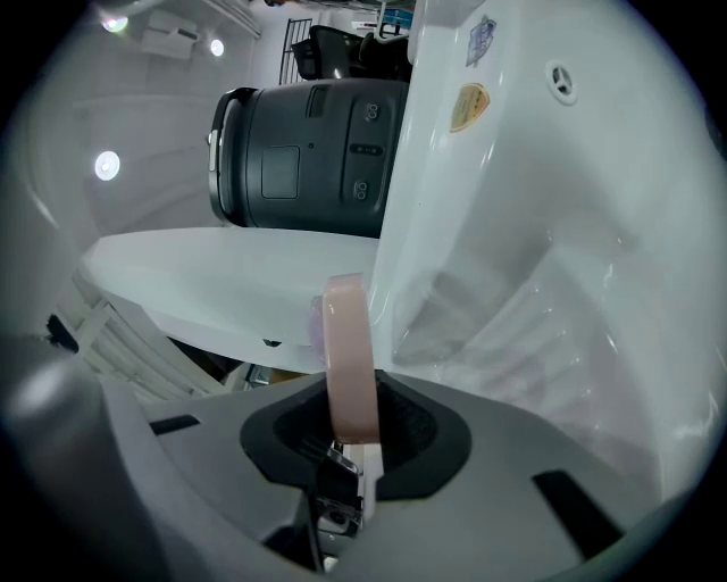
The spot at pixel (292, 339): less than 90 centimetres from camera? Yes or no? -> yes
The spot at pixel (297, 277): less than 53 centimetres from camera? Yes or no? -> yes
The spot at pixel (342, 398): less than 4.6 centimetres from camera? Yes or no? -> no
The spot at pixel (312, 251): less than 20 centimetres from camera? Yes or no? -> no
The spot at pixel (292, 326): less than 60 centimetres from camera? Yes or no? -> yes
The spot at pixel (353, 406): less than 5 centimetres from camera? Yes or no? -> no
